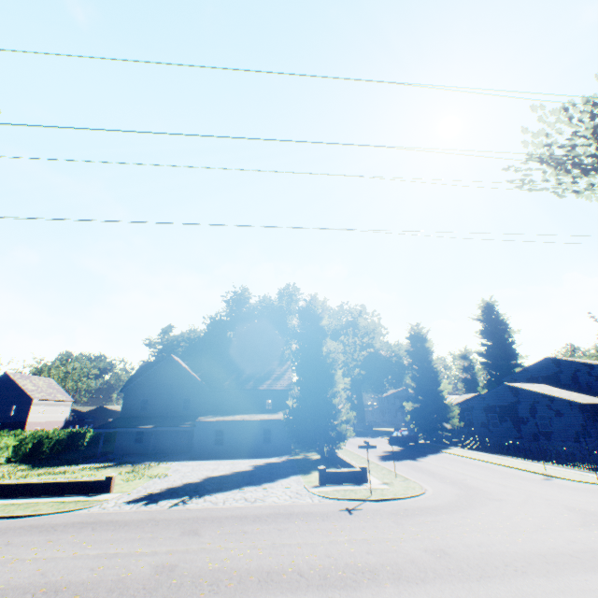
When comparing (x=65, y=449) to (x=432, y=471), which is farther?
(x=65, y=449)

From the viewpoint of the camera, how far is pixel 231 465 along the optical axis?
81.9ft

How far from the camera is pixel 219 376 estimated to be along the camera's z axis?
132 feet

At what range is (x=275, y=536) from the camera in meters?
10.4

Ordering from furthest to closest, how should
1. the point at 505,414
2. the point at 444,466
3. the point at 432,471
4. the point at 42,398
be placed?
the point at 42,398 → the point at 505,414 → the point at 444,466 → the point at 432,471

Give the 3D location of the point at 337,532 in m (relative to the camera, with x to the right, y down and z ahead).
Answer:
(1.39, 8.36, 10.73)

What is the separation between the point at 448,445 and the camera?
35312 millimetres

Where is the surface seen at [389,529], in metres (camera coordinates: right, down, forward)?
(3.29, 8.41, 10.91)

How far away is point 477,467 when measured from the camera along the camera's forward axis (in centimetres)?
2206

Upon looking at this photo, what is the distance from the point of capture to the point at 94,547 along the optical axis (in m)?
9.90

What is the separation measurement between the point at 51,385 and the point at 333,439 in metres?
58.9

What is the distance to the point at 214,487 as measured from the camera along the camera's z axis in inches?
698

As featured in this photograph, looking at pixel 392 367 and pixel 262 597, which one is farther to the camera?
pixel 392 367

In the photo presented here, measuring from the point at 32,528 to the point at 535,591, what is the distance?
16775 millimetres

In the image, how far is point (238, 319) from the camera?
57.8 metres

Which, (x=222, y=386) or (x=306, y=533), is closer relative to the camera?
(x=306, y=533)

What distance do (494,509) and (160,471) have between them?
22133mm

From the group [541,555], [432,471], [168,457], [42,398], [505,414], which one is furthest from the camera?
[42,398]

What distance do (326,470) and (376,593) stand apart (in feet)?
36.5

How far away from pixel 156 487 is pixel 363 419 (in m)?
65.0

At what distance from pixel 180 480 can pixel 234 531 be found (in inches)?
424

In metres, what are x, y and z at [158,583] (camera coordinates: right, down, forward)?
(-3.63, 7.34, 7.71)

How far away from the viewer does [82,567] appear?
28.2 ft
